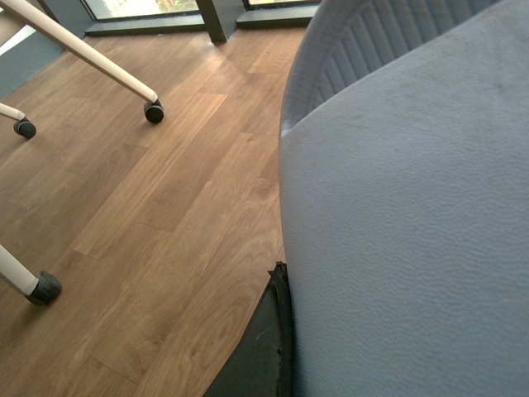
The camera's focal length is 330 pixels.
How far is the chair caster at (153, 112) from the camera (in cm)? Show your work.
Real span ≈ 6.2 cm
Endpoints: (152, 102), (156, 123)
Span in pixels = √((156 − 152)² + (123 − 102)²) = 21 px
Depth = focal length × real span / span in pixels = 330 × 6.2 / 21 = 97.4 cm
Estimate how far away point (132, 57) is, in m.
1.301
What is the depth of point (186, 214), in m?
0.716
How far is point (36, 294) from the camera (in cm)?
66.3
